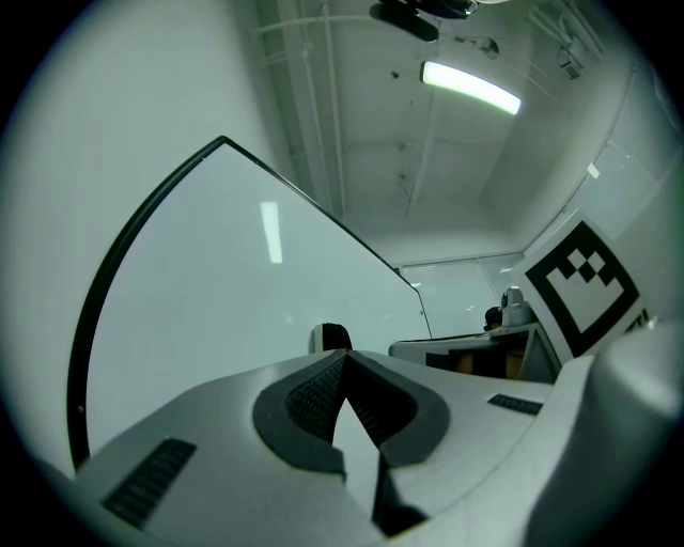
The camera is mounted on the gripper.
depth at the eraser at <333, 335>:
23.9 centimetres
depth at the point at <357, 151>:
183.4 centimetres
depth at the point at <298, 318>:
23.7 centimetres
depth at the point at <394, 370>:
7.7 centimetres
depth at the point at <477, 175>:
207.4 centimetres
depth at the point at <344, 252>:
43.4 centimetres
